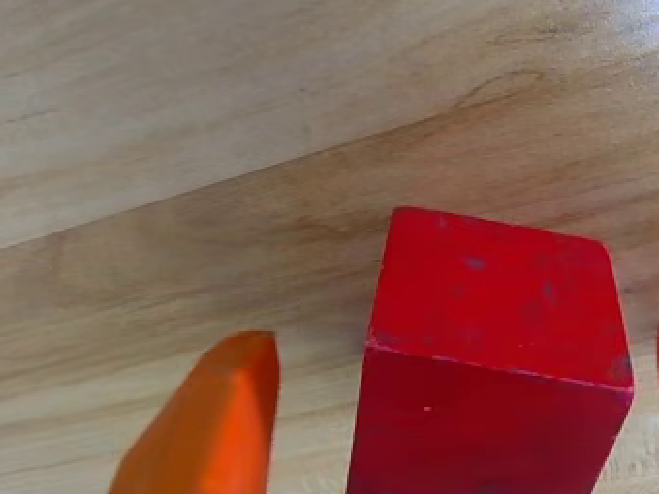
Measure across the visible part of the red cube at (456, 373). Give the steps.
Physical size ≈ 4.0 cm
Opposite edges: (363, 358), (631, 403)
Size in pixels = √((631 − 363)² + (403 − 358)²) = 272 px
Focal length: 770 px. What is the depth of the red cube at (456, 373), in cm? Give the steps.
Depth = focal length × physical size ÷ size in pixels = 770 × 4.0 ÷ 272 = 11.3 cm
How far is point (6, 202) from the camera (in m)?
0.146
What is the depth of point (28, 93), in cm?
13.2
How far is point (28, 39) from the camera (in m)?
0.126
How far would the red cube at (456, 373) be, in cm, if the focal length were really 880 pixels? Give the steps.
Depth = focal length × physical size ÷ size in pixels = 880 × 4.0 ÷ 272 = 12.9 cm
